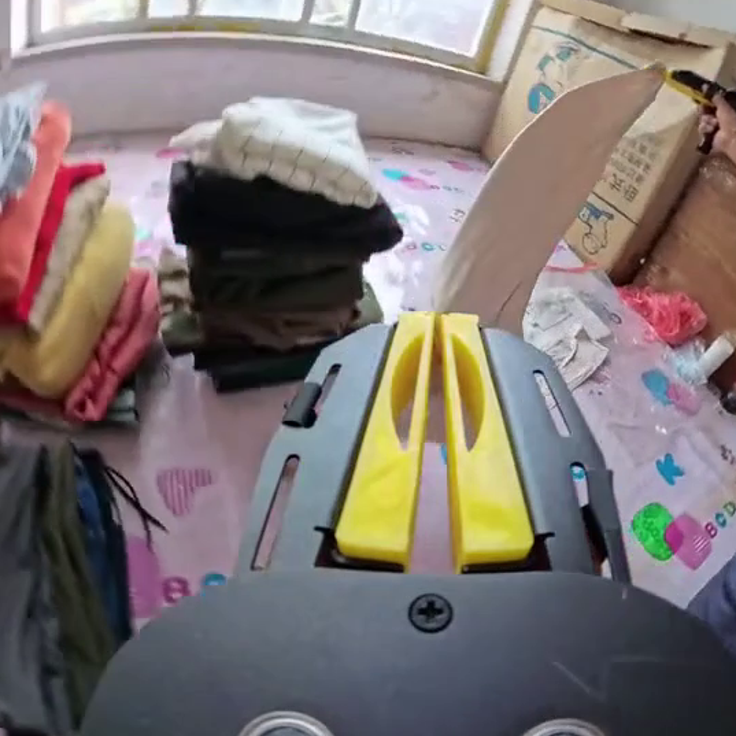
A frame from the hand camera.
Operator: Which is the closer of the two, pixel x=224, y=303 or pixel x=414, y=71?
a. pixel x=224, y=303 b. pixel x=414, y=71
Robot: a
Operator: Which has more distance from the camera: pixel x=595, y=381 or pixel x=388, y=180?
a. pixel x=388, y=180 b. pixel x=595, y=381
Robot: a
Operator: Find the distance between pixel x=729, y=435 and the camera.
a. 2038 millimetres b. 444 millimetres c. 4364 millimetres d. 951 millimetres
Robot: d
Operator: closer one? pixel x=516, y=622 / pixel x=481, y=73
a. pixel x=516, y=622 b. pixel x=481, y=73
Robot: a
